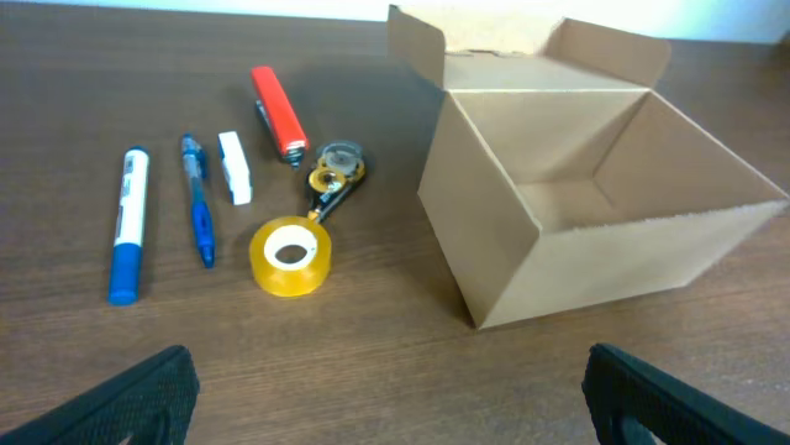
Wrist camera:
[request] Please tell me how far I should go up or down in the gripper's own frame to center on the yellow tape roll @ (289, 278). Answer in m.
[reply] 0.073 meters down
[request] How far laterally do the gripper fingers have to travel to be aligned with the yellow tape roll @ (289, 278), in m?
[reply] 0.067 meters left
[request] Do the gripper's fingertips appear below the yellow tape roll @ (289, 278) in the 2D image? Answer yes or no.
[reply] yes
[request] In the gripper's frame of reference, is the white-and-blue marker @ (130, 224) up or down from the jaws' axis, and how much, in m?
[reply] 0.045 meters down
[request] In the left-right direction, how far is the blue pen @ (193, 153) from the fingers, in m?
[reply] 0.164 meters left
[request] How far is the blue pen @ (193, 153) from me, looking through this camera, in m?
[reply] 0.325 meters
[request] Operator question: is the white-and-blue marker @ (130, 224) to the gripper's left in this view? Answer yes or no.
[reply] yes
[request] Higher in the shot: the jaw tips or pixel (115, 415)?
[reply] the jaw tips
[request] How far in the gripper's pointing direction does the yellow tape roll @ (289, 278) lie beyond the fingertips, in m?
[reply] 0.144 meters
